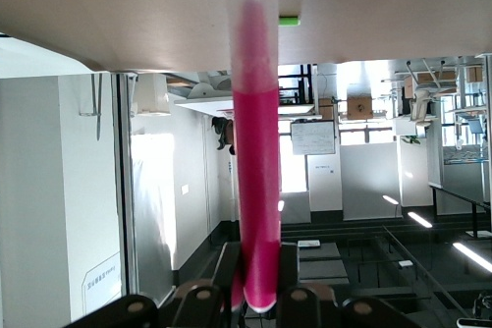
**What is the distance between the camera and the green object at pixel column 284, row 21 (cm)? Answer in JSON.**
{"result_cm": 70.7}

